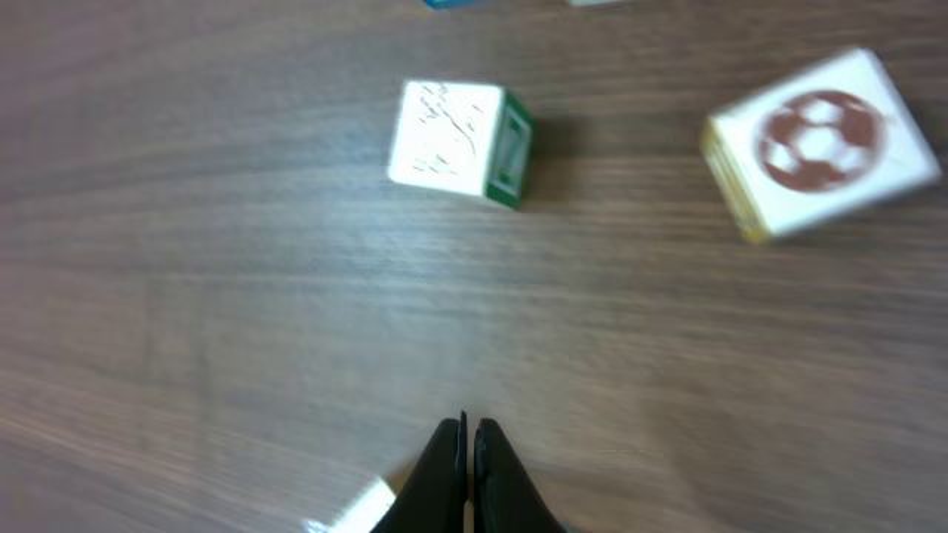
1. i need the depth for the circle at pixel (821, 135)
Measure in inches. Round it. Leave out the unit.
4
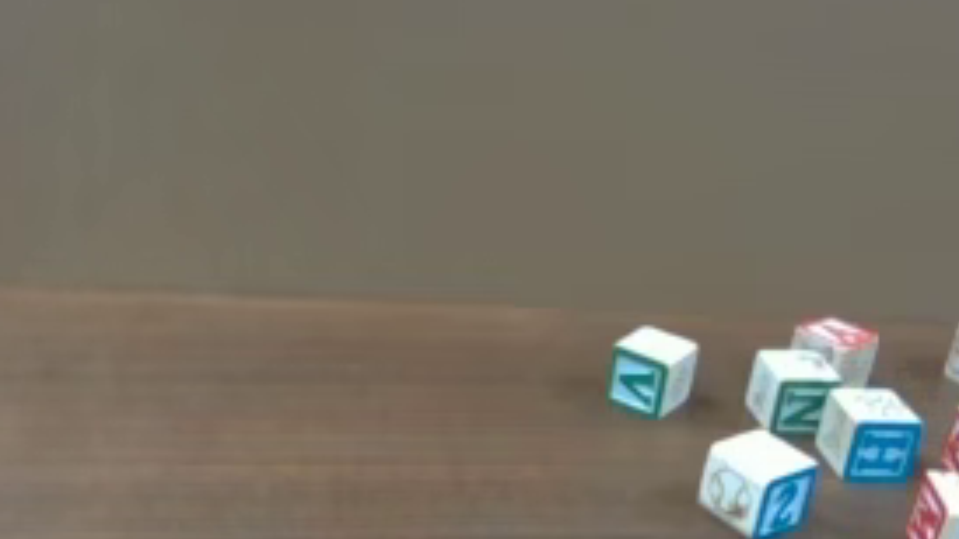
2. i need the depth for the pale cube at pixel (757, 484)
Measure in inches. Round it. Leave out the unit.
17
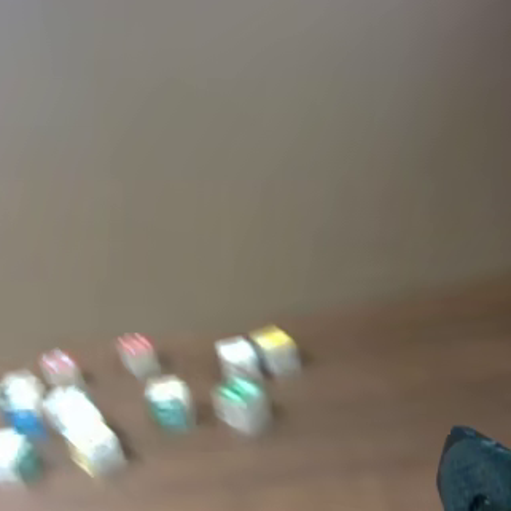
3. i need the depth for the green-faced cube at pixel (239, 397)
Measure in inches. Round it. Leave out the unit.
17
